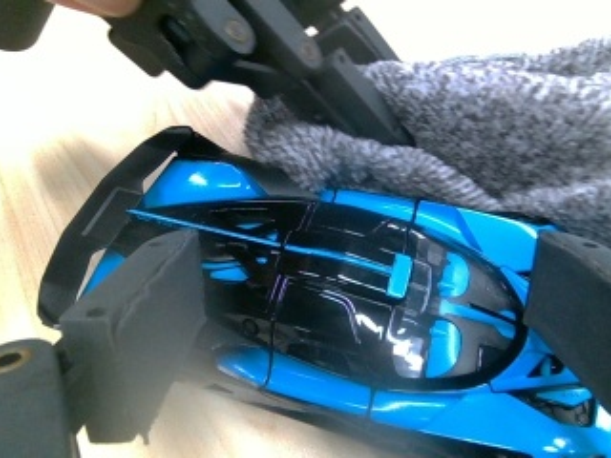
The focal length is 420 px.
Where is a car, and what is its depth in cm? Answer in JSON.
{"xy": [365, 331], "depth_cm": 9.4}
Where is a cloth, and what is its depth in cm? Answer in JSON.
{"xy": [571, 136], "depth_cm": 10.8}
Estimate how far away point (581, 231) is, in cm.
11.3
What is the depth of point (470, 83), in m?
0.11
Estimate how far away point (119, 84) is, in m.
0.20
